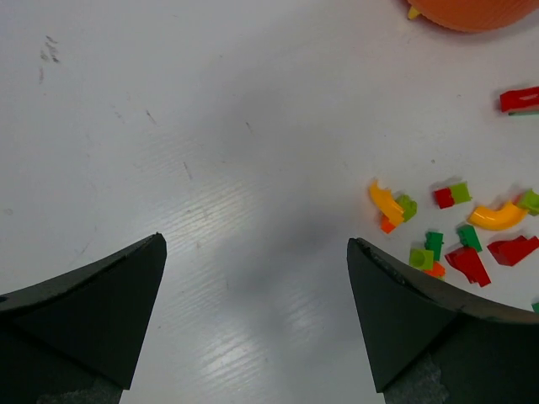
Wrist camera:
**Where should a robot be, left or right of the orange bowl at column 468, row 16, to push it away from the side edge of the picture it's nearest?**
Right

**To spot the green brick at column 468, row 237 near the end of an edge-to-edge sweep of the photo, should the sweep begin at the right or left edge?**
Left

